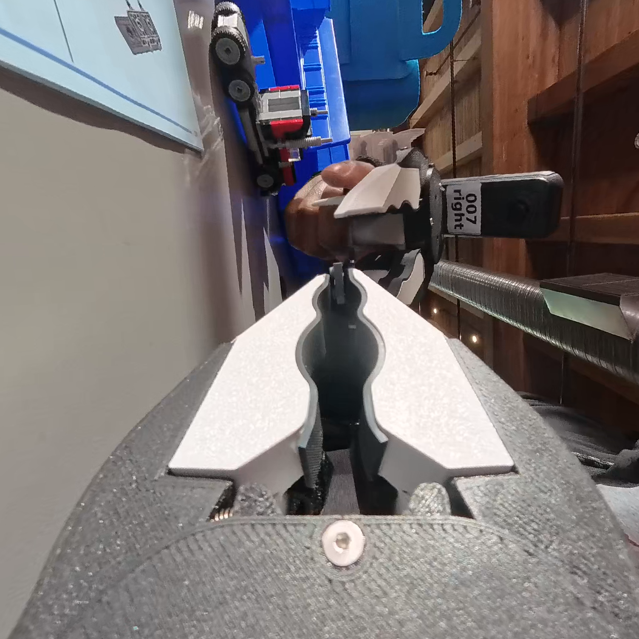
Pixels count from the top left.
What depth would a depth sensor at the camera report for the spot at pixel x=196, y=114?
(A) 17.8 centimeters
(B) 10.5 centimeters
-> A
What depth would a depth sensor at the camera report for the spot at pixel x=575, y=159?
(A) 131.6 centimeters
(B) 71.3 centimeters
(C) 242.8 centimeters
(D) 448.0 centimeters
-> C
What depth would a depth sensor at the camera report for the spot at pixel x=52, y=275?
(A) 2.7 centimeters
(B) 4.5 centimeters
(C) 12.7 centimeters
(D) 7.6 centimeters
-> D
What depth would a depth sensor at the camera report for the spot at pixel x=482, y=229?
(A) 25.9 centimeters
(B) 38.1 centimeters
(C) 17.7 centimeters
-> A
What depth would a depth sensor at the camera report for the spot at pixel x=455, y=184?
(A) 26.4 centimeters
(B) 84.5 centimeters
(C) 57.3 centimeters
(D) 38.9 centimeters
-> A
